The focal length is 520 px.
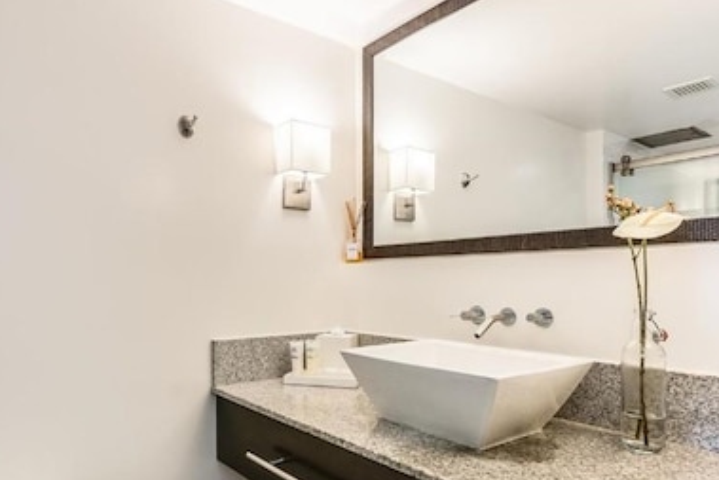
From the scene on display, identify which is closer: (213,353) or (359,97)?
(213,353)

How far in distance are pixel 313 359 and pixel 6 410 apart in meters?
0.94

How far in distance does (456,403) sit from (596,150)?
79 centimetres

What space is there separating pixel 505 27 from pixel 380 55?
1.80ft

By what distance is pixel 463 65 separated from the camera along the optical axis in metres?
1.81

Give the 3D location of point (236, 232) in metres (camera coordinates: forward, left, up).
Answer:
(1.77, 0.43, 0.02)

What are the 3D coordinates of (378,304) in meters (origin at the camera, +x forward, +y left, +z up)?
(1.99, -0.06, -0.25)

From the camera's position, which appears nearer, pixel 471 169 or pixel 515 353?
pixel 515 353

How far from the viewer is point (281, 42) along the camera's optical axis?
76.4 inches

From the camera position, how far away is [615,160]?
1399mm

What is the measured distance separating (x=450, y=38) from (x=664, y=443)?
4.38ft

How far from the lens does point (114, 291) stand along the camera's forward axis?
1487 millimetres

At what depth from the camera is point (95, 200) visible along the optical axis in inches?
57.7

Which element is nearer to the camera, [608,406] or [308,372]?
[608,406]

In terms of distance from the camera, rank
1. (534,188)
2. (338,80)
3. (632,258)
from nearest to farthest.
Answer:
(632,258), (534,188), (338,80)

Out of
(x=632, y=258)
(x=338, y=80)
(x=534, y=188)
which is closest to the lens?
(x=632, y=258)

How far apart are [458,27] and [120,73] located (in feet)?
3.56

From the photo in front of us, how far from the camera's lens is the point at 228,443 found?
1611mm

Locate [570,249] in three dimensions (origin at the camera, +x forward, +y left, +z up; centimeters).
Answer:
(146, -56, -3)

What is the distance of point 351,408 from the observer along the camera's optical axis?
4.73 ft

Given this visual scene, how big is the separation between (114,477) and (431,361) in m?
0.99

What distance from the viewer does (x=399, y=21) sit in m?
1.98

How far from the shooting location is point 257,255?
1819 mm
